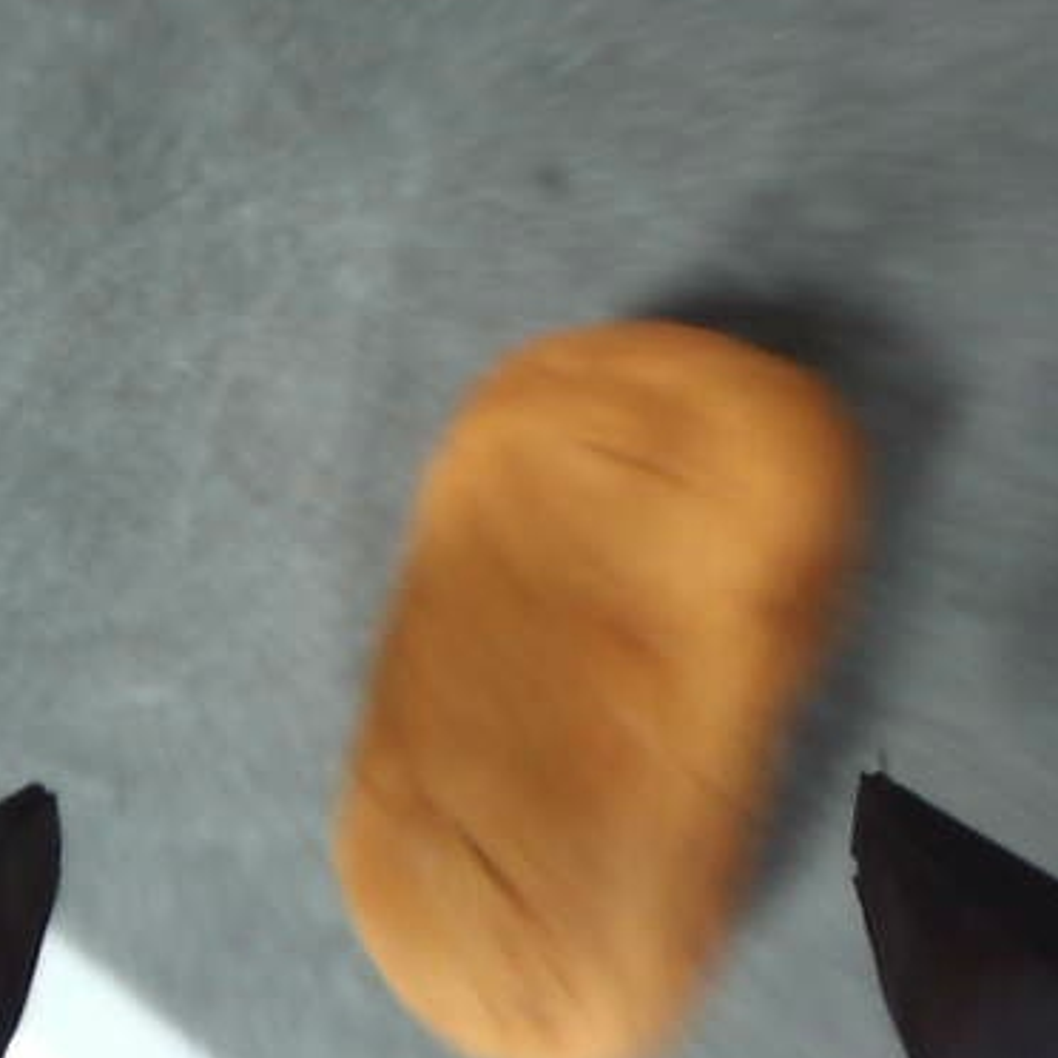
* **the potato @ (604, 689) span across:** 45 mm
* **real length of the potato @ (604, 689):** 81 mm
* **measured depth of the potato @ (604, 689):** 130 mm
